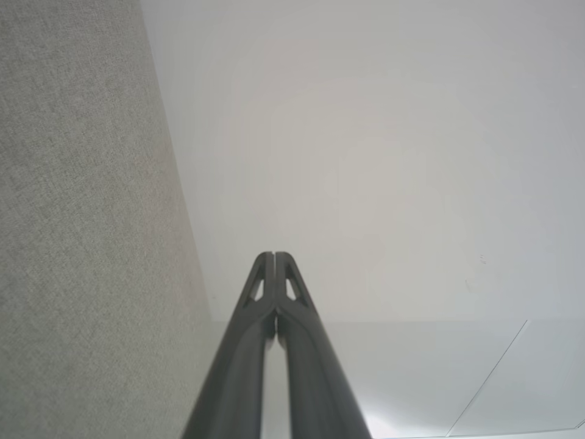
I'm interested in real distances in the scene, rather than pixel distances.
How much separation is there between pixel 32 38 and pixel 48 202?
0.297 ft

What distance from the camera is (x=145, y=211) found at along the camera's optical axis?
0.894 ft

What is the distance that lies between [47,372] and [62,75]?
0.576 ft

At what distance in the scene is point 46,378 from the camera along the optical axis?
15.7 cm

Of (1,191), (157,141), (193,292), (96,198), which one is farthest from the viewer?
(193,292)

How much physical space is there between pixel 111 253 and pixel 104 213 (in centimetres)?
3.1

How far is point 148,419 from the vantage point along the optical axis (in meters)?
0.276

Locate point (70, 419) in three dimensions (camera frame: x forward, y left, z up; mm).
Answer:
(176, 139, -126)

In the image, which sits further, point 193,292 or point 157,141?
point 193,292

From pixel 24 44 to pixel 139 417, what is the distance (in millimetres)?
294

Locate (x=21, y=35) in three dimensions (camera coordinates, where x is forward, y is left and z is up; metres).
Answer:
(0.139, 0.143, 0.097)

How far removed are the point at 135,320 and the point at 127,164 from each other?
0.134m

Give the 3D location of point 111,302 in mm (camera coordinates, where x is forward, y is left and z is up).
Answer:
(217, 136, -63)

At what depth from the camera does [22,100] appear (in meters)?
0.141

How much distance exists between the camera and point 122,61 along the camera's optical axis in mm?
241

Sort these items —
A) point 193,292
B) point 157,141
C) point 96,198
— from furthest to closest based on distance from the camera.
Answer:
point 193,292, point 157,141, point 96,198

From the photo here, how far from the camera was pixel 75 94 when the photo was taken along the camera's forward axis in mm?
181

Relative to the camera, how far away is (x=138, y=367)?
0.257 m

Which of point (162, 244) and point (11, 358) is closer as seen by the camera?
point (11, 358)

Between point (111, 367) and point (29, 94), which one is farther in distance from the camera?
point (111, 367)

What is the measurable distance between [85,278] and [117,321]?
53 millimetres

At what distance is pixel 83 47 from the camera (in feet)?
0.619

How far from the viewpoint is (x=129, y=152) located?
246 millimetres
